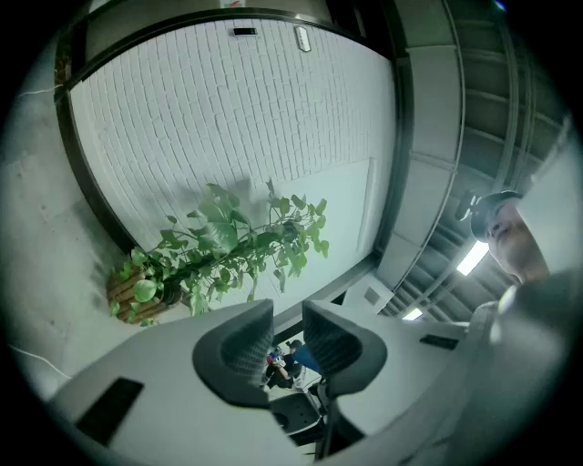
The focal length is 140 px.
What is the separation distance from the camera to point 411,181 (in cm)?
154.6

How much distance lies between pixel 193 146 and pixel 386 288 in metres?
4.254

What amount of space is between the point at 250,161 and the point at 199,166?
39.9 cm

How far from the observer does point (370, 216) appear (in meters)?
2.230

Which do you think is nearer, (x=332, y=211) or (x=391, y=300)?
(x=332, y=211)

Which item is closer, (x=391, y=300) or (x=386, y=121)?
(x=386, y=121)

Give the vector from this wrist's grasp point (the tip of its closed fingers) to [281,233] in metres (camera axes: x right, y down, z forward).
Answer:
(-0.066, -0.046, 0.773)

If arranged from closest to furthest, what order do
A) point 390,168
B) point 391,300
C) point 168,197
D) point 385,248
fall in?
point 168,197
point 390,168
point 385,248
point 391,300

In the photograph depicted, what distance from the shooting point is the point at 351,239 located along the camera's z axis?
237.6cm

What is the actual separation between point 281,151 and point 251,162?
0.915ft

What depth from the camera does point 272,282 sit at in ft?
6.219

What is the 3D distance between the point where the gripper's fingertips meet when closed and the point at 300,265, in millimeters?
795

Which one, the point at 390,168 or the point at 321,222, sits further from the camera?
the point at 390,168

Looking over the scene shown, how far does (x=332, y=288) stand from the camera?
2.901 metres

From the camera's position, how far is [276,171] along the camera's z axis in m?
1.152

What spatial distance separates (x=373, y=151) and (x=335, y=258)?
1.838m

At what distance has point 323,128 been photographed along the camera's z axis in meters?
1.134

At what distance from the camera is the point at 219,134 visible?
2.622 feet

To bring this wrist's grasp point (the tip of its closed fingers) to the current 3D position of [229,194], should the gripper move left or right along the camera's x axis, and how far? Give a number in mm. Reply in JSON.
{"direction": "left", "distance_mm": 413}

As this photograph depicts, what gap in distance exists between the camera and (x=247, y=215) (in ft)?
4.006

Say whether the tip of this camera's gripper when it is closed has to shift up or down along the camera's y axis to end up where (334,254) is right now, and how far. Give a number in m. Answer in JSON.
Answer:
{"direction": "down", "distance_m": 0.337}

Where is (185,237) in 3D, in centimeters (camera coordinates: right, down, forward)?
(-91.2, 4.1, 103.2)

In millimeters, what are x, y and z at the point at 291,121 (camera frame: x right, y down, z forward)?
(9, -940, 978)

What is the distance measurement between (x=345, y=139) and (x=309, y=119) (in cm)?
52.3

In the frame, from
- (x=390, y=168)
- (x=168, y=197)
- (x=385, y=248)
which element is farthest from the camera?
(x=385, y=248)

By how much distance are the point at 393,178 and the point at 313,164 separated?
1808mm

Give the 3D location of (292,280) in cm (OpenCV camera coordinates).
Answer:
(4.5, 77.0, 211.0)
